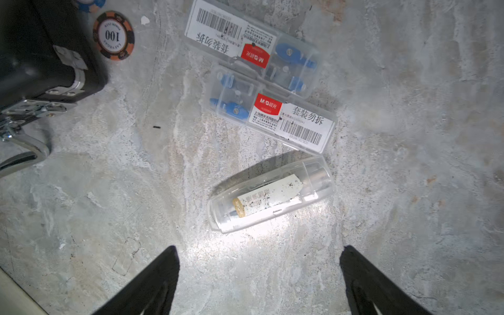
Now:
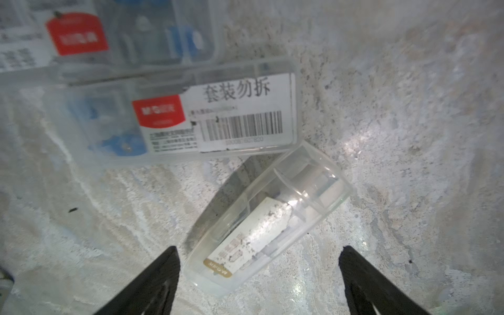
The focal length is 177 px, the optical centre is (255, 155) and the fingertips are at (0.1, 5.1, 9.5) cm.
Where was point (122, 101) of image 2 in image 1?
[253, 90]
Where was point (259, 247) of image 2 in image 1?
[273, 203]
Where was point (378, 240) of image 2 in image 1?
[332, 240]
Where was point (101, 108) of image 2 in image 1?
[239, 87]
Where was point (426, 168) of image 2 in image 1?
[370, 203]
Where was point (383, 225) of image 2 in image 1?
[338, 229]
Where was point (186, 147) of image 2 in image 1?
[269, 127]
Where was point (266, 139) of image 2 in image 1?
[309, 144]
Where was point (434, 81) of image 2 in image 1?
[386, 160]
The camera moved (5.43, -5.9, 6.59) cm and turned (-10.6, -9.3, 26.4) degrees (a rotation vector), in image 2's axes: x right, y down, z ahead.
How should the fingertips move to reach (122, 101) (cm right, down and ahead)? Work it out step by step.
Match in image 1: (253, 90)
Lens distortion: small
With the camera's turn undone = (253, 90) rotated by (10.6, 9.3, -26.4) degrees = (243, 53)
Parallax in x = 243 - 122 = 121 px
Pixels from centre = 243 - 255 = -12 px
Depth = (focal length × move right - pixels from centre × move ahead) / parallax = (177 × 5.43 - (-12) × 6.59) / 121 = (961.11 - (-79.08)) / 121 = 1040.19 / 121 = 8.6 cm
Right of the camera ≈ -6.5 cm
Down from the camera ≈ -2.4 cm
Offset = (right, down, depth) - fingertips = (-6.5, -2.4, 8.6) - (0.1, 5.1, 9.5) = (-6.6, -7.5, -0.9) cm
Would the fingertips close on that exact spot? no
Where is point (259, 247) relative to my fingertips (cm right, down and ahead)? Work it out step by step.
Match in image 1: (273, 203)
Lens distortion: small
With the camera's turn undone = (273, 203) rotated by (10.6, 9.3, -26.4) degrees = (313, 152)
Parallax in y = 152 - 247 = -95 px
Pixels from centre = 152 - 155 = -3 px
Depth = (focal length × move down - pixels from centre × move ahead) / parallax = (177 × (-5.9) - (-3) × 6.59) / (-95) = (-1044.3 - (-19.77)) / (-95) = -1024.53 / (-95) = 10.8 cm
Right of the camera ≈ 0.2 cm
Down from the camera ≈ 5.1 cm
Offset = (right, down, depth) - fingertips = (0.2, 5.1, 10.8) - (0.1, 5.1, 9.5) = (0.1, 0.0, 1.3) cm
Would the fingertips close on that exact spot? maybe
